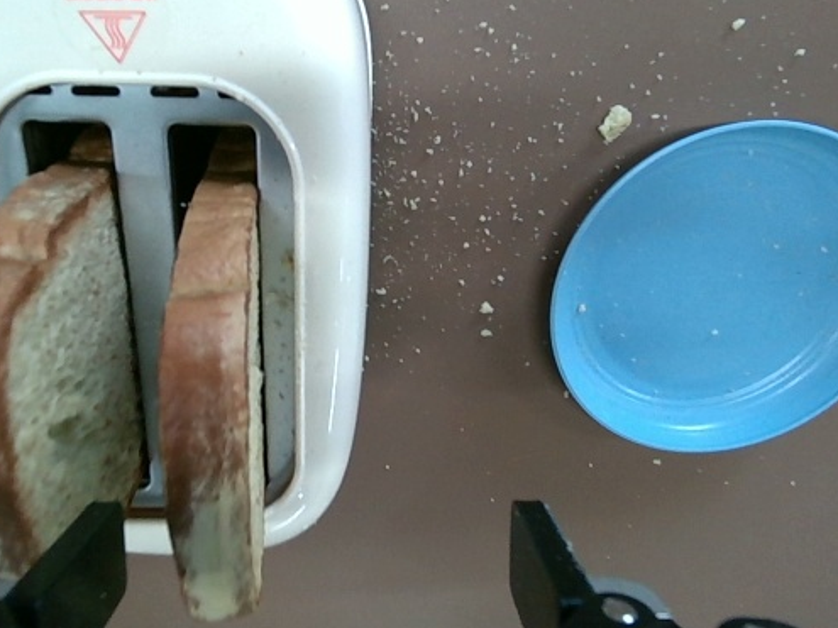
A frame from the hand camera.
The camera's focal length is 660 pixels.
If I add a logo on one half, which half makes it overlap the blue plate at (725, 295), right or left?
right

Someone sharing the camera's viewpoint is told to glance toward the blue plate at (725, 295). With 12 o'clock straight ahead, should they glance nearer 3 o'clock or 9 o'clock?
3 o'clock

